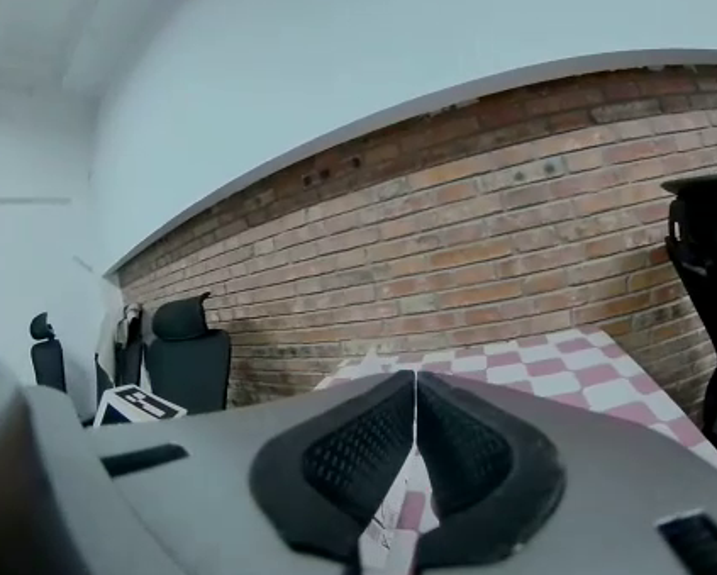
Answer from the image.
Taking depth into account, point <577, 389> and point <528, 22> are 0.83 meters apart.
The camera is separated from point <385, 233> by 0.74 meters.
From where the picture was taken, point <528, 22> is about 0.32 meters away.
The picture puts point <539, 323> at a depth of 0.60 meters.
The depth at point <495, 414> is 0.07 meters.
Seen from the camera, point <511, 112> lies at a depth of 0.50 meters.
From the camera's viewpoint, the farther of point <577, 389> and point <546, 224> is point <546, 224>.
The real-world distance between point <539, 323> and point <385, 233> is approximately 0.51 meters.
